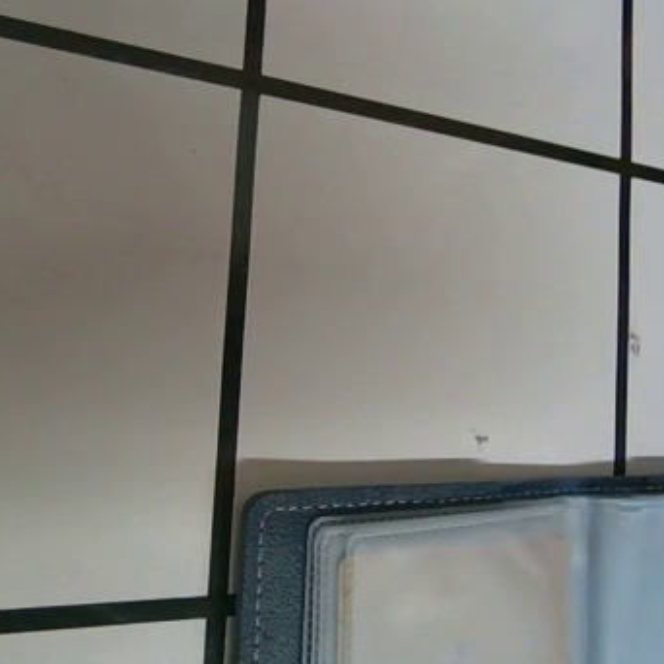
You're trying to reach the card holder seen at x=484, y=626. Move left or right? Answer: Easy: right.
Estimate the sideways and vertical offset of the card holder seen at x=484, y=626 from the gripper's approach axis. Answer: It's 2.9 cm right and 5.2 cm down.
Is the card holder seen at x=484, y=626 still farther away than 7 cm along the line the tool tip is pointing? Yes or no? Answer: no
